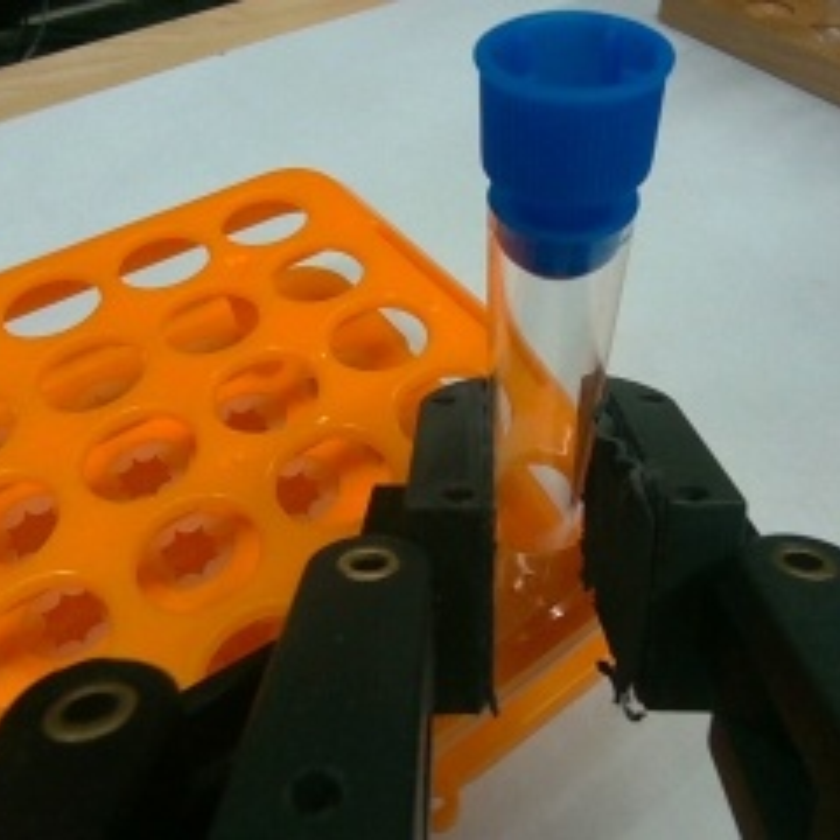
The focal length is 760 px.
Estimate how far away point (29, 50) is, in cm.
164.8
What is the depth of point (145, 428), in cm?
12.6
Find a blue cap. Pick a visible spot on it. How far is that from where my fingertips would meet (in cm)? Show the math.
Where the fingertips would meet: at (534, 471), depth: about 11.4 cm
Blue cap: at (575, 64), depth: about 5.7 cm
Ahead = object depth - fingertip depth = 5.7 - 11.4 = -5.7 cm
Right of the fingertips: about -0.2 cm
Down from the fingertips: about -3.4 cm
Straight-line distance = sqrt(ahead^2 + right^2 + down^2) = sqrt((-5.7)^2 + (-0.2)^2 + (-3.4)^2) = 6.6 cm
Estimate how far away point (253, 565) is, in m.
0.109
